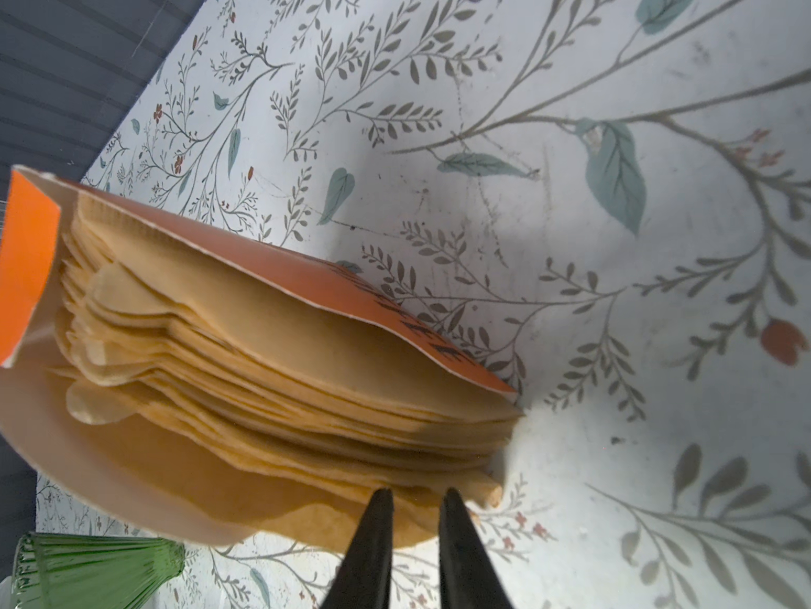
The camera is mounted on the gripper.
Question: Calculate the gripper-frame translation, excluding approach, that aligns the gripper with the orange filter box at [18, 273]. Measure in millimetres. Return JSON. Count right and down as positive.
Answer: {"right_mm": -108, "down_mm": -52}

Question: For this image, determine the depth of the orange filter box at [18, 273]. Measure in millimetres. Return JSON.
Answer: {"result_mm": 96}

